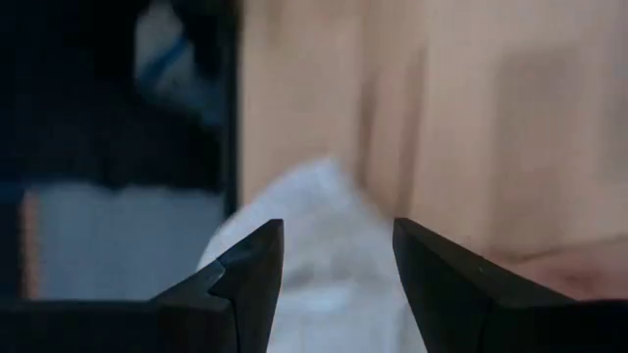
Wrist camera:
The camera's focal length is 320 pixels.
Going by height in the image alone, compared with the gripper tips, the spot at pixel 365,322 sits lower.
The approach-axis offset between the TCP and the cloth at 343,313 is 9.3 cm.
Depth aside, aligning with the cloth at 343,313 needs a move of 1.3 cm right and 12.5 cm down.
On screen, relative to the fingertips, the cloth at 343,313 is lower.
